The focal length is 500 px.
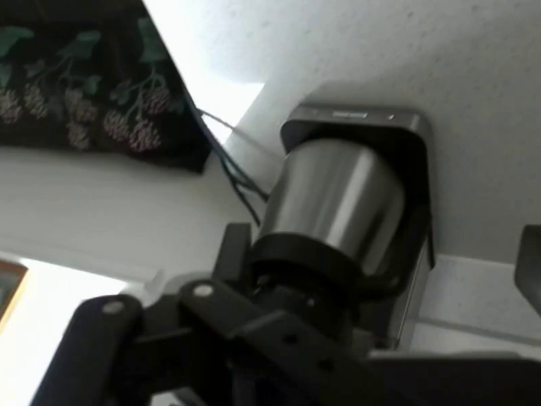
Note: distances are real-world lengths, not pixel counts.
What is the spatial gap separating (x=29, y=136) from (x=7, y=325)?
48.9cm

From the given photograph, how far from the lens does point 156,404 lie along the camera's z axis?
69.2 cm

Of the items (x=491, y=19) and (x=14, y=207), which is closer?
(x=491, y=19)

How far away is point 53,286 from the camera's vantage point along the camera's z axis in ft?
3.080

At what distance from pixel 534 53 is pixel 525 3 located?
5.0cm

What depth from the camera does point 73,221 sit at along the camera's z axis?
104.6cm

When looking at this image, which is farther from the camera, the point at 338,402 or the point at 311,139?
the point at 311,139

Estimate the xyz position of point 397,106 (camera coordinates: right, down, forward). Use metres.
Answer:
(0.138, -0.105, 0.533)

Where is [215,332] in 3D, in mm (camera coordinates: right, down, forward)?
(-11, 26, 102)

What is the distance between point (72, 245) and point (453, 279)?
0.713m

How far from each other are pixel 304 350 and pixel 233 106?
57.3cm

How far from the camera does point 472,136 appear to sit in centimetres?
52.3

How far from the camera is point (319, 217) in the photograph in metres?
0.492

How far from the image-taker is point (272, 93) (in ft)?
1.946

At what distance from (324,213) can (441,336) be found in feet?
0.866

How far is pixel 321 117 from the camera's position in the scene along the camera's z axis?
1.803 ft

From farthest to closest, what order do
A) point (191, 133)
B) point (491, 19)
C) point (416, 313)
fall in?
point (191, 133) > point (416, 313) > point (491, 19)

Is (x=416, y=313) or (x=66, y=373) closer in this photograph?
(x=66, y=373)

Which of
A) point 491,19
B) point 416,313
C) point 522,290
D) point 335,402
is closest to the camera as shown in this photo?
point 335,402

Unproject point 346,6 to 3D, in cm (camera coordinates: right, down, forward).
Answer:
(7.3, -18.9, 47.0)

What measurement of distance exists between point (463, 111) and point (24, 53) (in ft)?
3.457

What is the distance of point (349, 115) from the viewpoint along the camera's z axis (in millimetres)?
539

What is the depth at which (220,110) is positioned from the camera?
2.146 feet
